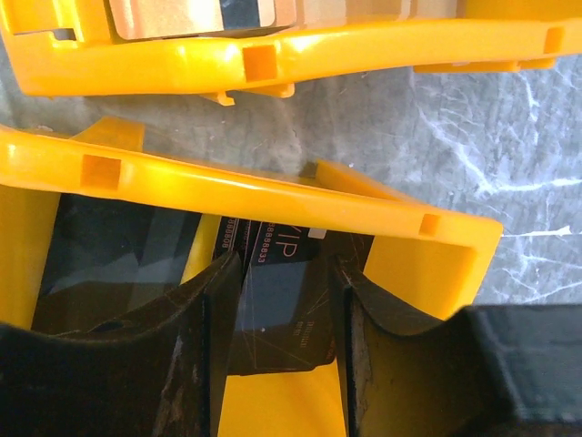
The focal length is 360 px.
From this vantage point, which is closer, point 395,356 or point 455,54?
point 395,356

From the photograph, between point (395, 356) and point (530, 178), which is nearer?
point (395, 356)

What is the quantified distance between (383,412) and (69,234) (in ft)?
0.443

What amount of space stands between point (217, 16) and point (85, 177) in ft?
0.260

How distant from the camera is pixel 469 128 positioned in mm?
203

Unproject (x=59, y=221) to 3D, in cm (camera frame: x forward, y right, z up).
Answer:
(14.1, -9.5, -0.2)

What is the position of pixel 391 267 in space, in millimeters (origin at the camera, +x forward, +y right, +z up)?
(154, 40, -22)

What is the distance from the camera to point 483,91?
7.80 inches

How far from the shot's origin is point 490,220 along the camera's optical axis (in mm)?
122

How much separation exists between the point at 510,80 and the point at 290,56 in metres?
0.181

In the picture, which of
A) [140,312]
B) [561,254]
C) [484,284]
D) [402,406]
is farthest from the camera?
[561,254]

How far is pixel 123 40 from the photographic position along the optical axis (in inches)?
4.70

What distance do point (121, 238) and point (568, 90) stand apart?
0.886 ft

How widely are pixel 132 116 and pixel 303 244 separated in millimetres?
86

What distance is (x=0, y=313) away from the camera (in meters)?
0.128

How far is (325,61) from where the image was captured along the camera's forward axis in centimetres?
8.0

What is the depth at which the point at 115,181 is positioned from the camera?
7.4 centimetres

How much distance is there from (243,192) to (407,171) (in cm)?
13.7

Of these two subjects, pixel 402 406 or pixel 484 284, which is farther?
pixel 484 284

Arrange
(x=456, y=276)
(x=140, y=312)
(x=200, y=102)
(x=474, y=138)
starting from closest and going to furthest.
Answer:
(x=140, y=312) → (x=456, y=276) → (x=200, y=102) → (x=474, y=138)

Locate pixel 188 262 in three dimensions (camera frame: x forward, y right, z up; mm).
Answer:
(165, -50, -22)

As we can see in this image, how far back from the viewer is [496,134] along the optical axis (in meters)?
0.213

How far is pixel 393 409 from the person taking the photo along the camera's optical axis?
66 millimetres
